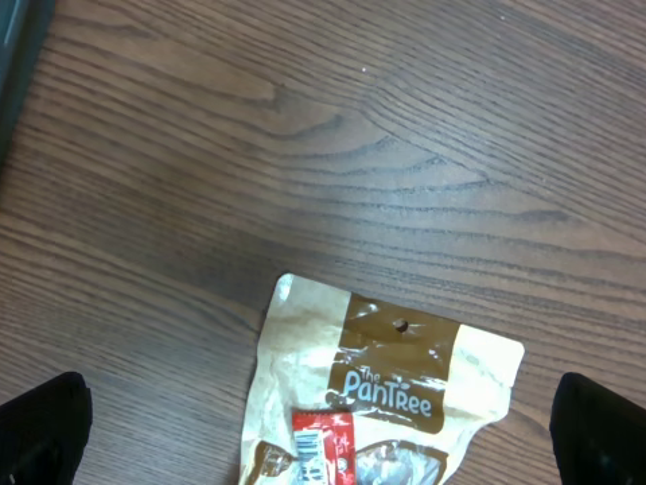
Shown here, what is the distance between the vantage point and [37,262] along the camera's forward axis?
0.802ft

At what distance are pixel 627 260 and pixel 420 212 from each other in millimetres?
134

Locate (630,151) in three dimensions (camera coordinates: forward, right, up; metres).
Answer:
(0.259, 0.181, 0.054)

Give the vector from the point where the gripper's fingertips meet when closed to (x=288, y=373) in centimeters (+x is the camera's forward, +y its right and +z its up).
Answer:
(15.0, -1.7, -4.0)

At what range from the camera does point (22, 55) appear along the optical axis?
20.8cm

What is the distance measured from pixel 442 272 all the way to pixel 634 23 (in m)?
0.177

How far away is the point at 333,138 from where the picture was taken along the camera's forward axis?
0.806 ft

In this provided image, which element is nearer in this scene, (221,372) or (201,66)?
(201,66)

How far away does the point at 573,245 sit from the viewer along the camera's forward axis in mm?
266

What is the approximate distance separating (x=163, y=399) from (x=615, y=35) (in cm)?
33.8

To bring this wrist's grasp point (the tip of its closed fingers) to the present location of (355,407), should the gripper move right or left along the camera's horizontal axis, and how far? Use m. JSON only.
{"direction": "right", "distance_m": 0.021}

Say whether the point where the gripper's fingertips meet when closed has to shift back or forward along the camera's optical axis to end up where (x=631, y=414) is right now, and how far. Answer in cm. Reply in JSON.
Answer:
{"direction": "back", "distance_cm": 2.2}

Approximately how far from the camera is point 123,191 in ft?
0.794

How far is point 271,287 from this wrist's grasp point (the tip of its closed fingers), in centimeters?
16.4

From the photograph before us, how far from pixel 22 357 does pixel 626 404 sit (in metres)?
0.293

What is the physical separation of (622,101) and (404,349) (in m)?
0.191

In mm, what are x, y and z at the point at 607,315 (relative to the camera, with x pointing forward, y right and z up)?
(274, 178, -46)

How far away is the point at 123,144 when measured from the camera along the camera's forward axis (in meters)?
0.238

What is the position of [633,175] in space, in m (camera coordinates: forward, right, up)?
(0.261, 0.184, 0.040)

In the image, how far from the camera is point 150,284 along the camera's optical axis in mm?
251

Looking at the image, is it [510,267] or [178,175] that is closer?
[178,175]

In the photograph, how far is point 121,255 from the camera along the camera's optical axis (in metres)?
0.247

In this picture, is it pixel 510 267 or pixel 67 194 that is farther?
pixel 510 267

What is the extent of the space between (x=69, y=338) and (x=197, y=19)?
0.641 ft

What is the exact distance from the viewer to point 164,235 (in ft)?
0.812
